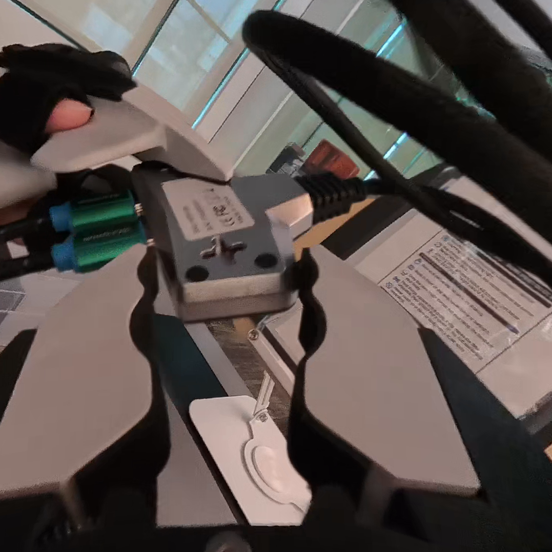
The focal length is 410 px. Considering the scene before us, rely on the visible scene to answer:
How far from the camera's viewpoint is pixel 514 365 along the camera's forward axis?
0.401 meters

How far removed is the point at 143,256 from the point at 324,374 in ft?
0.206

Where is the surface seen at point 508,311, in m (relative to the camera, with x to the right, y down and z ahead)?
(0.217, 0.035, 0.421)

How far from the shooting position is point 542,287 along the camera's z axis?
0.422 metres

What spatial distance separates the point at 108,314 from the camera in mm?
93

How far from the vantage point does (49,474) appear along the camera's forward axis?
0.060m

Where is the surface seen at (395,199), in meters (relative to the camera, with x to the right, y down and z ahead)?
(0.136, -0.089, 0.505)

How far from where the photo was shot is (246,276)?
12.5cm

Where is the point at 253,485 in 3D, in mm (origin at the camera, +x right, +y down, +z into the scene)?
(-30, 246, 483)

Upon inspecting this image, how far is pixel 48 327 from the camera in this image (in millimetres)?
88

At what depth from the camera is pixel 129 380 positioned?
7.7 cm

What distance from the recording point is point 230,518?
424 mm

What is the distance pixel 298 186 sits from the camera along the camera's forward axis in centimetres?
16.5

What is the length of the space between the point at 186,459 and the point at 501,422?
430mm
